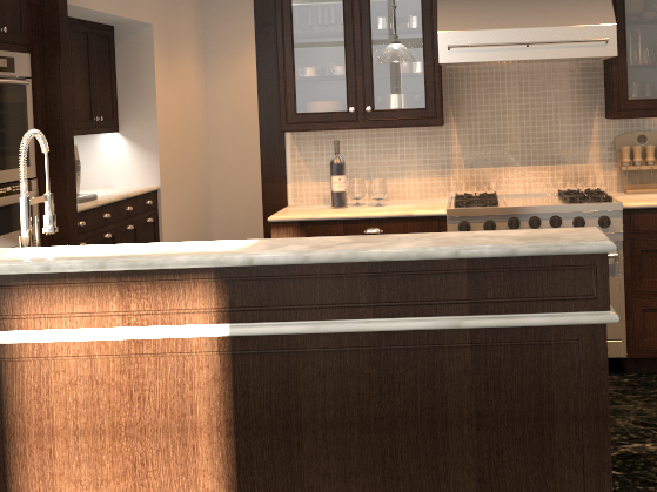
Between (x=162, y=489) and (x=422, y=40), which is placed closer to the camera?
(x=162, y=489)

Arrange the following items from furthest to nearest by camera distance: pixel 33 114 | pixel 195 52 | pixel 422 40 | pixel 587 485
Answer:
pixel 195 52
pixel 33 114
pixel 422 40
pixel 587 485

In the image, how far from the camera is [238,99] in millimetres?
9657

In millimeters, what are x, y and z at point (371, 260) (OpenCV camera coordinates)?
(115, 35, 2733)

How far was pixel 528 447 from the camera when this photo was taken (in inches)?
109

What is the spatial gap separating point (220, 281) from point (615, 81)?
11.1ft

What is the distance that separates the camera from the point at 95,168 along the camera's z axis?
27.3 ft

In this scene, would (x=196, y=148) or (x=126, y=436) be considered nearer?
(x=126, y=436)

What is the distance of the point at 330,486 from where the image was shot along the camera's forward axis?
113 inches

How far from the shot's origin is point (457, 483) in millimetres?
2809

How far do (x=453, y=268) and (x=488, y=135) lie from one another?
10.9 ft

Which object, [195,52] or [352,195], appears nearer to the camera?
[352,195]

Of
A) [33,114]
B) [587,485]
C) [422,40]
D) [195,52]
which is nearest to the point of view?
[587,485]

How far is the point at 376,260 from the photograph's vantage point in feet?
8.97

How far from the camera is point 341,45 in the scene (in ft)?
18.6

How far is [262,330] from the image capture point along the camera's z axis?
2.80 meters

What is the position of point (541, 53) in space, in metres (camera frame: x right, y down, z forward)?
(1.10, -0.99, 5.23)

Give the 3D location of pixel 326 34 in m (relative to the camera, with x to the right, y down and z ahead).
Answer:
(-0.02, -1.17, 5.67)

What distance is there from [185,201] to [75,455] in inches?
240

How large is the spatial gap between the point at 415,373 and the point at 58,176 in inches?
158

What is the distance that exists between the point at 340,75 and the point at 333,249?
3.07 meters

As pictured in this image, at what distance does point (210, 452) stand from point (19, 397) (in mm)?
535

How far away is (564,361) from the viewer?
2.73 metres
